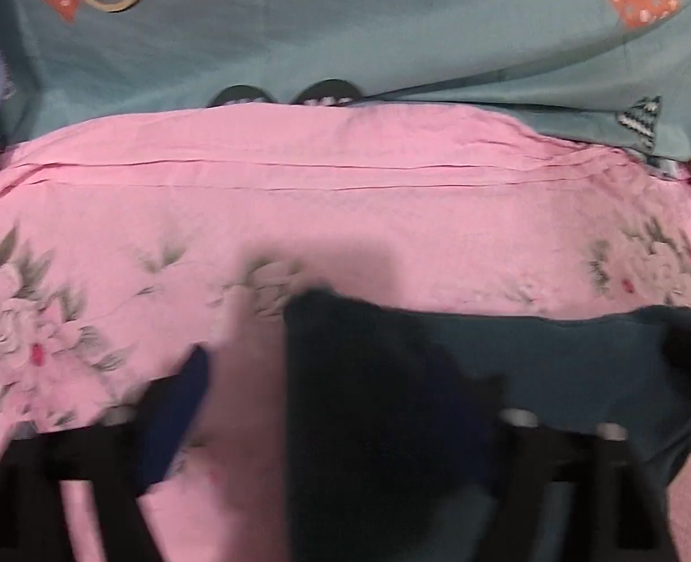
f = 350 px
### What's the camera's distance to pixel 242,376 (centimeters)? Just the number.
17.8

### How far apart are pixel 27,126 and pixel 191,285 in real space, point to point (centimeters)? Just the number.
29.6

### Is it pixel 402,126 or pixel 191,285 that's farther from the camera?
pixel 402,126

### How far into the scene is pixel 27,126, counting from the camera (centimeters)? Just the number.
23.1

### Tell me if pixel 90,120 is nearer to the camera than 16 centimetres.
no

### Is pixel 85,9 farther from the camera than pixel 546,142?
no

